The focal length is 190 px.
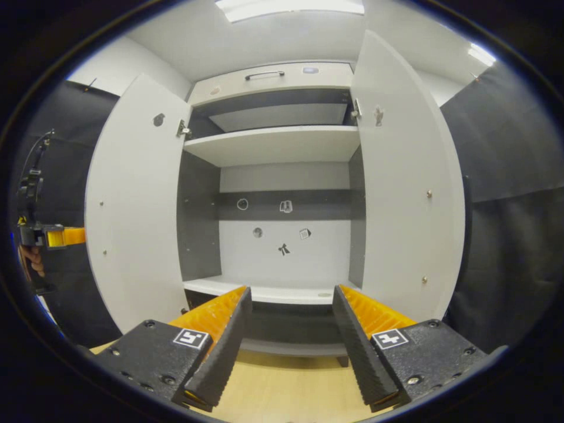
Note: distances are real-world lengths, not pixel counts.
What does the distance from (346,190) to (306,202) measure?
108 mm

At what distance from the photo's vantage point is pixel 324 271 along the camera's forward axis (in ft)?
1.494

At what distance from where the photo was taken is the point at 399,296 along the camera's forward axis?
0.145 metres

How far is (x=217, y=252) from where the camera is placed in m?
0.481

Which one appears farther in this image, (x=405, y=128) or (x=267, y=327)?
(x=267, y=327)

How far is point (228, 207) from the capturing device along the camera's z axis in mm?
502

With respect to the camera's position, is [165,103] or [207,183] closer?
[165,103]

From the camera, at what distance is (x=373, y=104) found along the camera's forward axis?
0.650 feet

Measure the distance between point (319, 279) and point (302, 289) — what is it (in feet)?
0.328

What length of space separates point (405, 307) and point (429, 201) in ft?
0.374

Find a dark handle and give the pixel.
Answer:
(265, 73)

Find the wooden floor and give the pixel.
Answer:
[290,387]

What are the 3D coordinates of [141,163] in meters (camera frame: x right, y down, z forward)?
(-0.253, -0.099, 0.258)

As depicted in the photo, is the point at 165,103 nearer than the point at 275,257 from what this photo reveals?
Yes

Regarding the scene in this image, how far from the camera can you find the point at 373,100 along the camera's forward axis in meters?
0.193

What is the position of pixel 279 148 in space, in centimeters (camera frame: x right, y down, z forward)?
(-0.7, -15.4, 38.8)

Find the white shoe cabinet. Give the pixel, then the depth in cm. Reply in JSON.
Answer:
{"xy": [277, 147], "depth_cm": 37.9}

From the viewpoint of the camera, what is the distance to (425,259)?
114mm

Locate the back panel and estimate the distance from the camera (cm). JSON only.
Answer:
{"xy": [284, 247], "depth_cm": 47.5}

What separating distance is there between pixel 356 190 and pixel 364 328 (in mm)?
347

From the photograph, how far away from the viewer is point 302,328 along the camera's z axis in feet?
1.244
